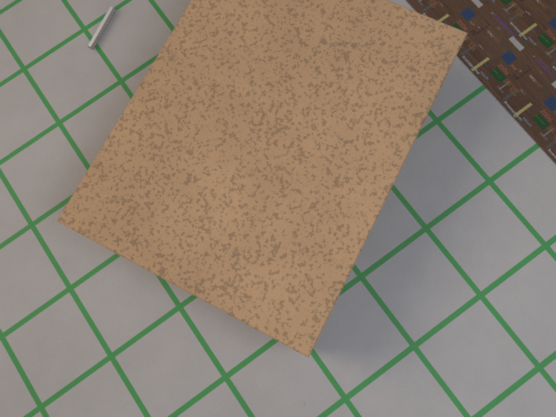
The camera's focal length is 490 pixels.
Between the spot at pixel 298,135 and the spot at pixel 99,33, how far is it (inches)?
8.1 in
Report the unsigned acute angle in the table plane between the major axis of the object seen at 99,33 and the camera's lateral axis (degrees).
65 deg
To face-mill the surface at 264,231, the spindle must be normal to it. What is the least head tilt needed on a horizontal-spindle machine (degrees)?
90 deg
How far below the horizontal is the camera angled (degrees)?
77 deg
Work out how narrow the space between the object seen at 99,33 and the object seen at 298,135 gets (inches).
3.3 in
